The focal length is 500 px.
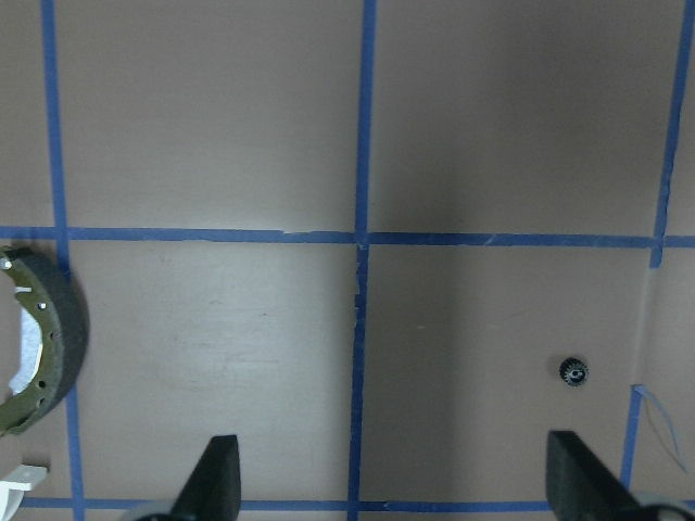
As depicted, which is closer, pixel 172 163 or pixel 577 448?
pixel 577 448

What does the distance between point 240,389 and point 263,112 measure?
0.746 ft

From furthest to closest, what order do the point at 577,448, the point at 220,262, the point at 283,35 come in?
the point at 220,262 > the point at 283,35 > the point at 577,448

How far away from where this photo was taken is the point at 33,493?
17.29 inches

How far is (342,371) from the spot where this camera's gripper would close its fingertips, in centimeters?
26.7

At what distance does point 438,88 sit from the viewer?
386 millimetres

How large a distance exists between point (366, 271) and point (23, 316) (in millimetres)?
276

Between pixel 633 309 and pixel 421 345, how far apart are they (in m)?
0.18

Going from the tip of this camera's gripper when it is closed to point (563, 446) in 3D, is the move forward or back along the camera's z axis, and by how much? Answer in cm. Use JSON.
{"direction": "back", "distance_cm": 2.6}

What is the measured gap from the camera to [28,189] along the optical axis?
39.5 cm

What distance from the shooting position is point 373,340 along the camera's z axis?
0.42 m

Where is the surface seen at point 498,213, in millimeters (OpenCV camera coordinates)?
(119, -39, 403)

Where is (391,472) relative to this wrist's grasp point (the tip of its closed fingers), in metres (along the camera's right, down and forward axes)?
(0.024, 0.127, 0.281)

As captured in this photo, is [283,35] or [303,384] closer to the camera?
[283,35]

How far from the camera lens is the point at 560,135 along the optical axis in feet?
1.29

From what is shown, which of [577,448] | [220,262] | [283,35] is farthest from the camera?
[220,262]

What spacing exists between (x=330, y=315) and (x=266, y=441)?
12.5cm

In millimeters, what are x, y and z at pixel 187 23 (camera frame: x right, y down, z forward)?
(-122, -179, 375)

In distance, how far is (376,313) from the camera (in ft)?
1.37

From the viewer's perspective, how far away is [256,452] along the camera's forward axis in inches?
17.17

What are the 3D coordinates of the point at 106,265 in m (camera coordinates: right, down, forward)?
(-0.196, 0.002, 0.406)

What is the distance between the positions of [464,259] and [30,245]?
349 mm

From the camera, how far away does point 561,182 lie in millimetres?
400

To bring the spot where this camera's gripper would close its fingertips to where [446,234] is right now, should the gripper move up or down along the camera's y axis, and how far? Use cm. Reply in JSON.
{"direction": "up", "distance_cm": 8.0}

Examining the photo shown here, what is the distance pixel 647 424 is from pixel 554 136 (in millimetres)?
264

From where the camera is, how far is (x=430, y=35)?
37.9 cm

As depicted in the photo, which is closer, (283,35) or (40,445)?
(283,35)
